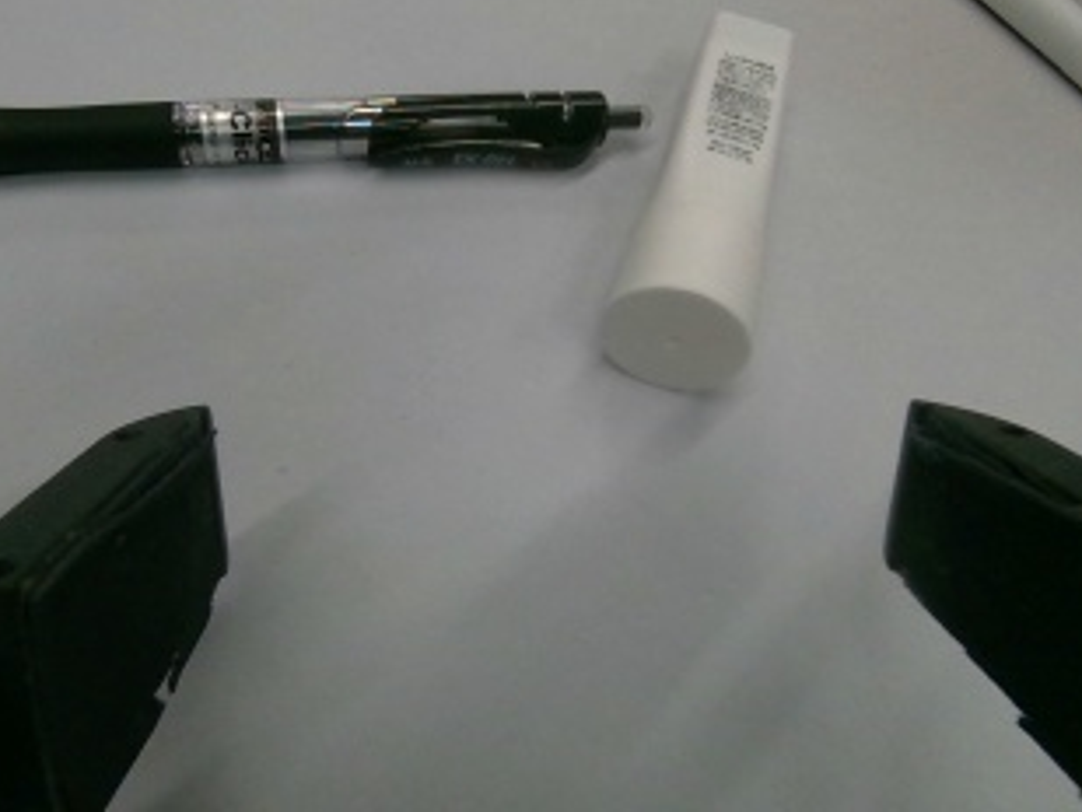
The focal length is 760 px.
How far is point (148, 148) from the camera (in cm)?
14.2
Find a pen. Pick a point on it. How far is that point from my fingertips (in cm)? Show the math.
Where the fingertips would meet: at (541, 442), depth ≈ 11.4 cm
Pen: at (519, 127), depth ≈ 15.5 cm
Forward = object depth - fingertip depth = 15.5 - 11.4 = 4.1 cm
Right of the fingertips ≈ -0.1 cm
Down from the fingertips ≈ -6.2 cm
Straight-line distance = sqrt(forward^2 + right^2 + down^2) = sqrt(4.1^2 + (-0.1)^2 + (-6.2)^2) = 7.4 cm
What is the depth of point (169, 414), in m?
0.084
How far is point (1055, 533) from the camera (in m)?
0.068
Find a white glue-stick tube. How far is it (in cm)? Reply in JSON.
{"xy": [681, 313], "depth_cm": 12.1}
